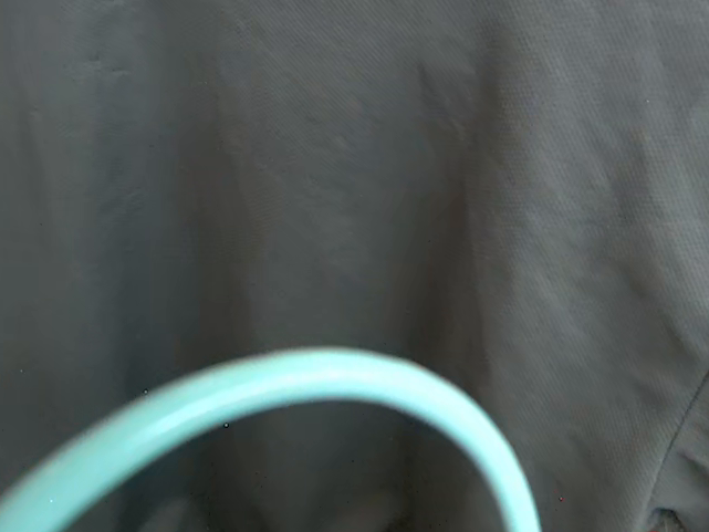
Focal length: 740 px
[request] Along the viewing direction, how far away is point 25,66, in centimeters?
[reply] 30.3 centimeters
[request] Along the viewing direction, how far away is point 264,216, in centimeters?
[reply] 30.5 centimeters
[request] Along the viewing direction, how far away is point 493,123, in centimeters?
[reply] 23.3 centimeters
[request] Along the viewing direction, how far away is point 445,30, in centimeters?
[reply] 23.1 centimeters
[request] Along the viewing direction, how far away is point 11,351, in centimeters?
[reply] 37.1 centimeters
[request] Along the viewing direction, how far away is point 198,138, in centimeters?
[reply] 30.3 centimeters
